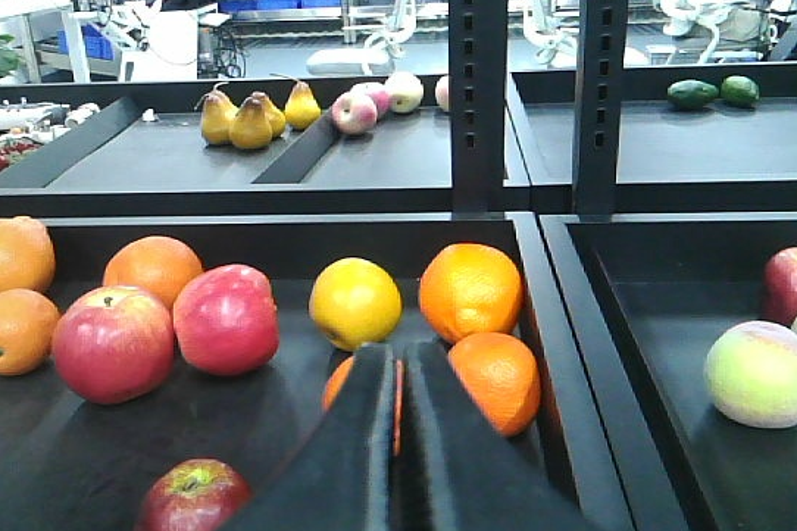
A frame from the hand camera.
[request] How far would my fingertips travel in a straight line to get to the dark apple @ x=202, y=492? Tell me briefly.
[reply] The dark apple @ x=202, y=492 sits 12.6 inches from the gripper's fingertips.
